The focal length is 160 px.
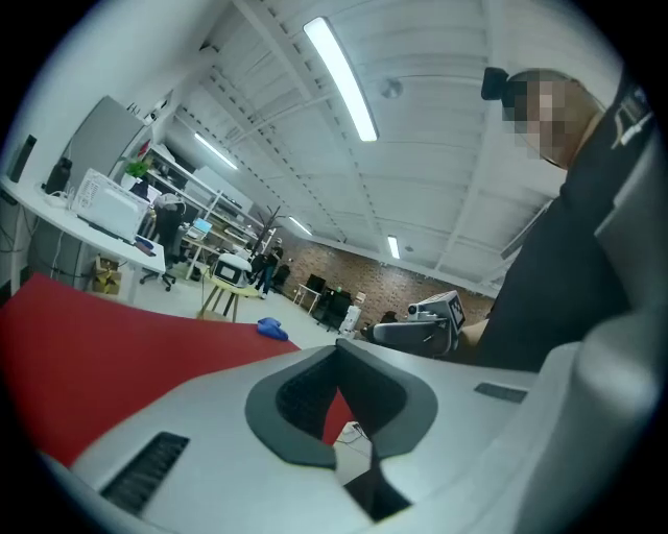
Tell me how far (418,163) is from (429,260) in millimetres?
3157

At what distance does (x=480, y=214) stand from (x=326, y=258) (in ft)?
15.598

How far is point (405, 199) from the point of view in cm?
251.5

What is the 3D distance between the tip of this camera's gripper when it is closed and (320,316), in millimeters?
4785

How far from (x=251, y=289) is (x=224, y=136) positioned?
3545 mm

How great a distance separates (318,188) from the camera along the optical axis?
3.366m

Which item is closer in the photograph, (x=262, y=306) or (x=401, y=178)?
(x=401, y=178)

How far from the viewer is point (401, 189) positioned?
2.335 metres

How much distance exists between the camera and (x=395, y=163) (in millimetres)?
1911

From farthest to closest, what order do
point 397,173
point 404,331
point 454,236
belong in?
point 454,236
point 397,173
point 404,331

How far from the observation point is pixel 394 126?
140.5 centimetres

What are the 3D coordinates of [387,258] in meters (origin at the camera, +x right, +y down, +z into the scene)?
(1.662, -0.190, 4.927)

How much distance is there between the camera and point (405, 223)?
3.200 metres

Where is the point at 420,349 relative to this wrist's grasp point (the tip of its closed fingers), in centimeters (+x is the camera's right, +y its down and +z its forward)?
(12.1, 7.8, 9.8)

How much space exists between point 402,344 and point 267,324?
708 mm

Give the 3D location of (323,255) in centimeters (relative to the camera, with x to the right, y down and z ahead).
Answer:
(-48.8, -34.3, 593.3)

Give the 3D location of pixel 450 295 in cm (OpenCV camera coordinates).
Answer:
(20.7, 5.8, 24.7)

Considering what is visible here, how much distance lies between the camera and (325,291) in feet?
16.892

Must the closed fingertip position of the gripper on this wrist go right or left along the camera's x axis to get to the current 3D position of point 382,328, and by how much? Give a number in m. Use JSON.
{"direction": "right", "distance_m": 0.055}

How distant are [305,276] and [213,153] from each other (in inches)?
190.05

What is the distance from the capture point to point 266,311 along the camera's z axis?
3.262m

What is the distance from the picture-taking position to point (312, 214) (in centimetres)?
490.6

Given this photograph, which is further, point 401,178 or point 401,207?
point 401,207

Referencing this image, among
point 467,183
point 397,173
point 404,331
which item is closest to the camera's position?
point 404,331

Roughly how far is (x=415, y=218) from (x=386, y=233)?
1.168 metres

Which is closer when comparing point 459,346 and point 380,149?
point 459,346

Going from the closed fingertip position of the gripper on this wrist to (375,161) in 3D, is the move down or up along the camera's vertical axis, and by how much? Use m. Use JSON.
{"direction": "up", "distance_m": 1.561}
